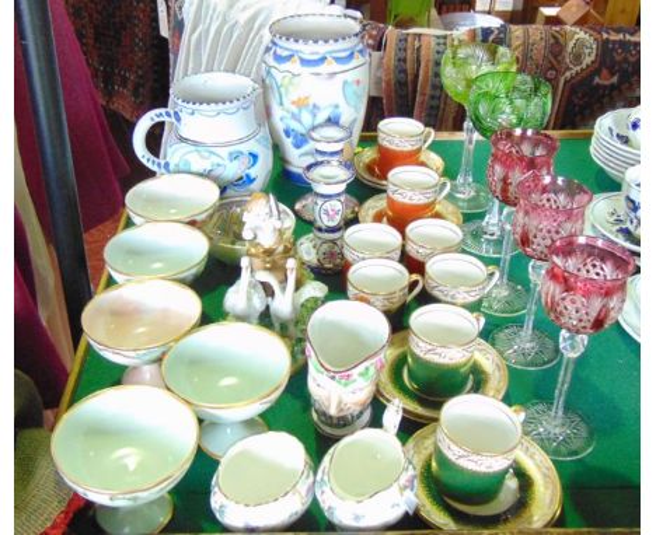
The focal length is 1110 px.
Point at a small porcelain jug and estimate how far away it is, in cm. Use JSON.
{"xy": [212, 133], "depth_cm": 110.0}
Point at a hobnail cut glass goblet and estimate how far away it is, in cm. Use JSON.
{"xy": [579, 315], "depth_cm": 89.2}
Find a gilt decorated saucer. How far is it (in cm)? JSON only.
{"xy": [516, 516], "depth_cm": 87.4}
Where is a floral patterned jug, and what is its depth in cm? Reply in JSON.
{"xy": [314, 83], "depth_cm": 116.6}
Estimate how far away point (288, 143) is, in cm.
122.2
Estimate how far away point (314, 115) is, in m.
1.185
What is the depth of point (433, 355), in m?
0.931
